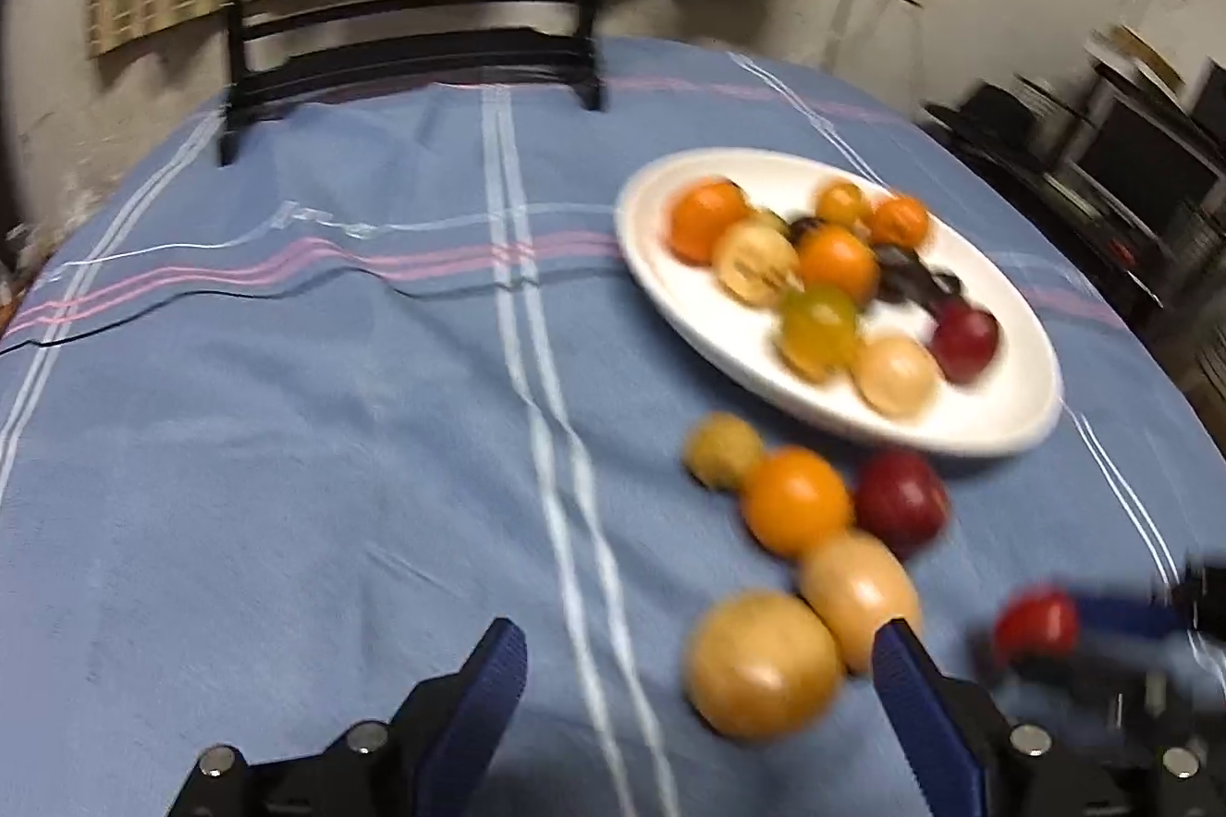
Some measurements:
Grasp planning: width of the yellow-brown round fruit at column 761, row 657? Answer: 1.7 inches.
For this photo, is the black stand at column 520, row 53 or the yellow-brown round fruit at column 761, row 657 closer to the camera? Answer: The yellow-brown round fruit.
Let me check the distance from the yellow-brown round fruit at column 761, row 657 to the blue striped cloth at column 232, row 519. Answer: 7.3 inches.
